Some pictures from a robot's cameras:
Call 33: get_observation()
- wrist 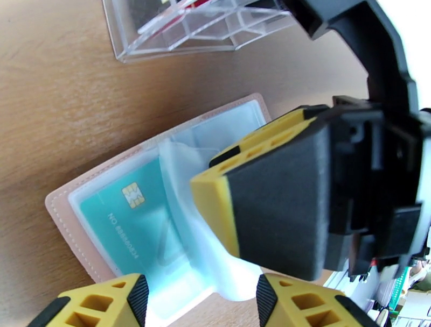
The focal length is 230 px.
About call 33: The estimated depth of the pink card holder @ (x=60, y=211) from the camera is 4 in.
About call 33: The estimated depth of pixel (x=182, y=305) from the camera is 5 in.
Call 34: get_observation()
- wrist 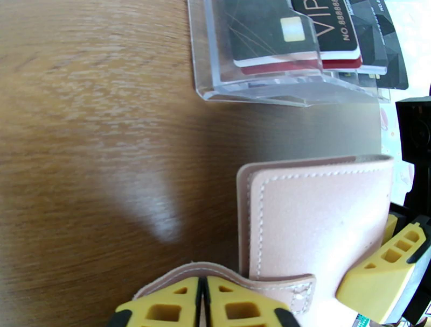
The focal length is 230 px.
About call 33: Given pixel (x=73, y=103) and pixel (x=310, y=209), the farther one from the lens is pixel (x=73, y=103).
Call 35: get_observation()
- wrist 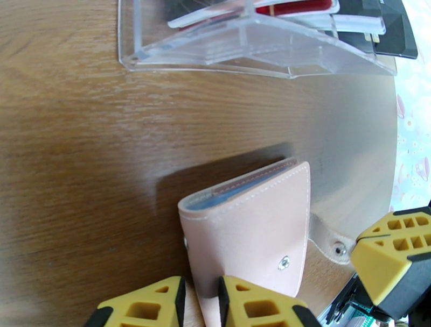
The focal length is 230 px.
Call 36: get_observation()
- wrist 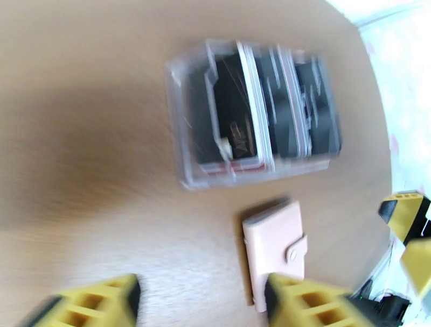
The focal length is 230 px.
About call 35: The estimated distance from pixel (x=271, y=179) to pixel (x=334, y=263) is 8 in.
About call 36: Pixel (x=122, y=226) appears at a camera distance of 6 in.
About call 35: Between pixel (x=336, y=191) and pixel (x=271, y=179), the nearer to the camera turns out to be pixel (x=271, y=179).
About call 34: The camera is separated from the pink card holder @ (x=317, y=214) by 3 in.
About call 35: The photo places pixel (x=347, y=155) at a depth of 7 in.
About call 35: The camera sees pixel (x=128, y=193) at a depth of 3 in.
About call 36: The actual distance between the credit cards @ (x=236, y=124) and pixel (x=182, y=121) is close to 2 in.
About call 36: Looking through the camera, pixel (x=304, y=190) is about 10 in away.
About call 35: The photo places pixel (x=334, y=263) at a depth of 8 in.
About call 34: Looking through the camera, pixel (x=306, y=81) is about 3 in away.
